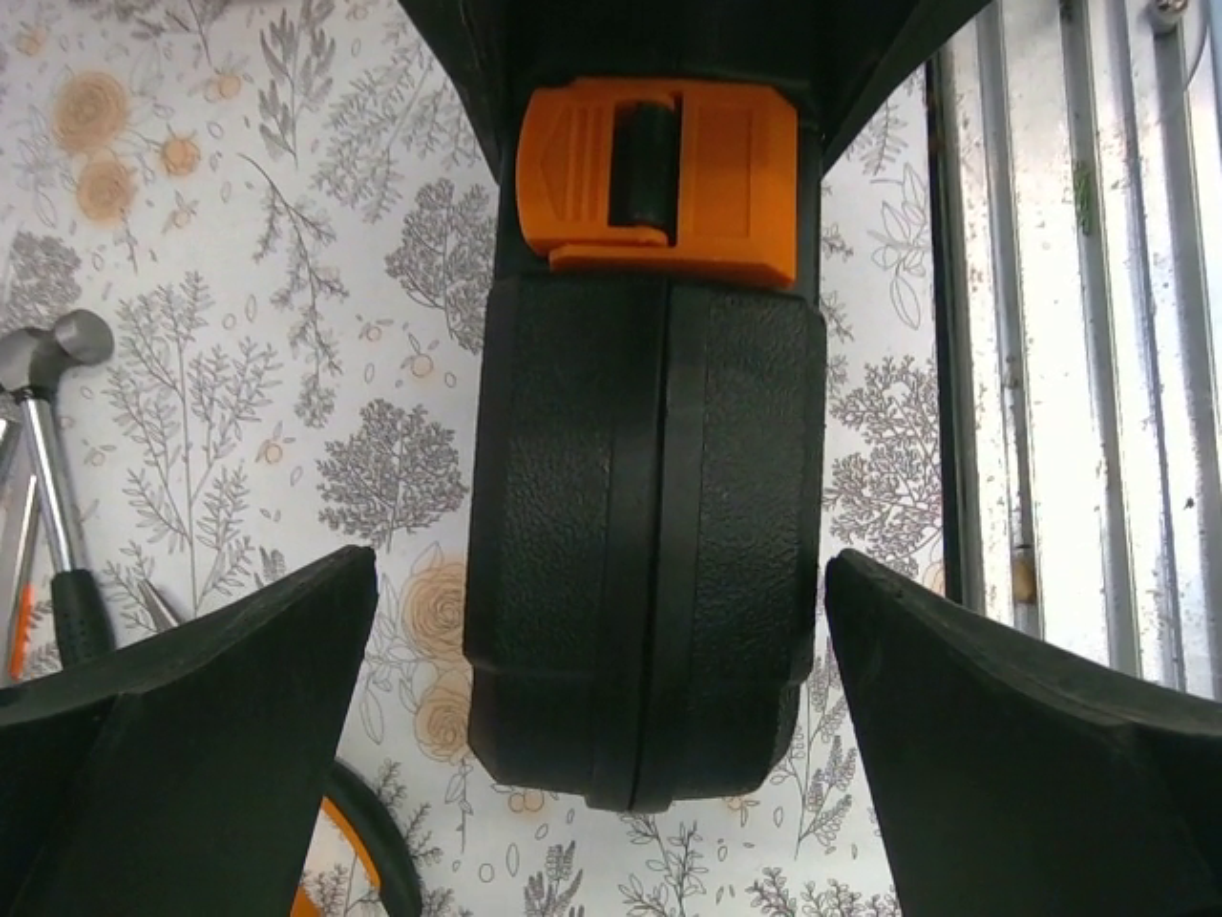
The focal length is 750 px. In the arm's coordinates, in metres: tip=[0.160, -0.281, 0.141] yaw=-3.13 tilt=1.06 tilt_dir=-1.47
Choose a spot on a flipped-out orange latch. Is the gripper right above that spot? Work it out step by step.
Flipped-out orange latch: pixel (736, 214)
Where the gripper would land: (596, 561)
Gap right in the picture: about 0.030 m
Gap up in the picture: about 0.063 m
Picture right, in the arm's axes = (cos(yaw), sin(yaw)) = (cos(-3.13), sin(-3.13)) = (-1.000, -0.012)
Picture up, in the arm's axes = (-sin(yaw), cos(yaw)) = (0.012, -1.000)
Move = gap right * picture right + gap up * picture up = 0.030 * (-1.000, -0.012) + 0.063 * (0.012, -1.000) = (-0.029, -0.063) m
Goal = tip + move = (0.160, -0.281) + (-0.029, -0.063) = (0.131, -0.344) m
Length of the move = sqrt((-0.029)^2 + (-0.063)^2) = 0.069 m
Lined up (within 0.02 m)? 0.069 >= 0.02, so no
